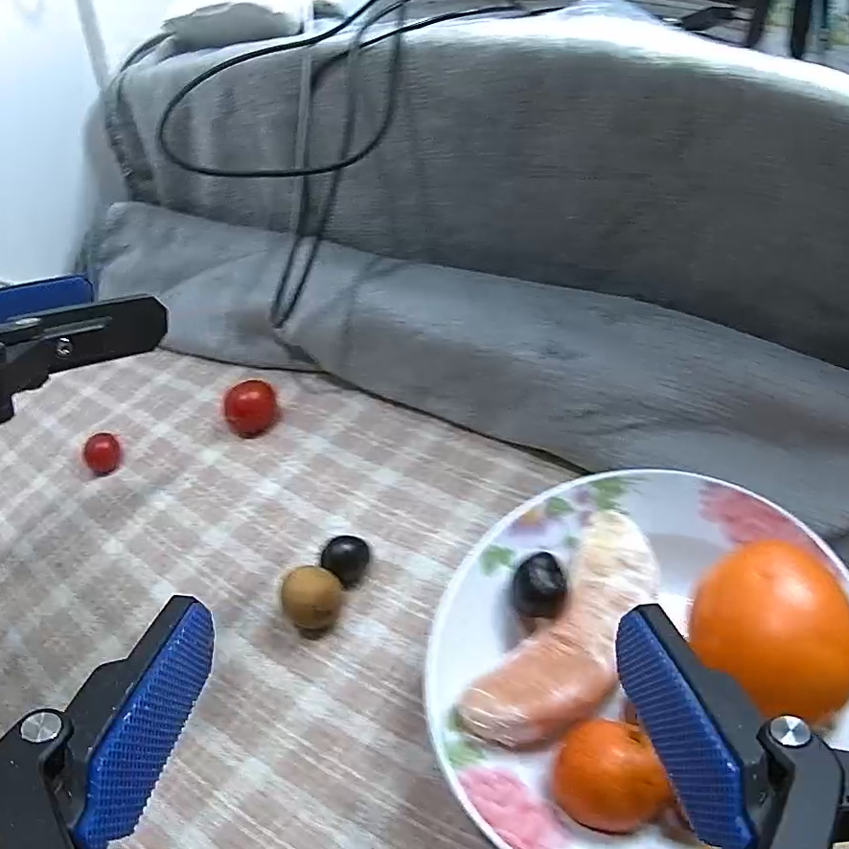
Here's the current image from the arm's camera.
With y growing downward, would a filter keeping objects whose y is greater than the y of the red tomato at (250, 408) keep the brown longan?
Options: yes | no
yes
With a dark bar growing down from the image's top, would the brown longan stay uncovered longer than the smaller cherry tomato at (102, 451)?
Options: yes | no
yes
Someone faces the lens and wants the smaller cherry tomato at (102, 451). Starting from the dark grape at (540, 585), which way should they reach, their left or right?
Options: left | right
right
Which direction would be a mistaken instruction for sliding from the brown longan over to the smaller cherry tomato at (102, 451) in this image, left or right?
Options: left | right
right
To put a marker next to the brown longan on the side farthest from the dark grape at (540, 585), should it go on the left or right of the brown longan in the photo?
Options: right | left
left
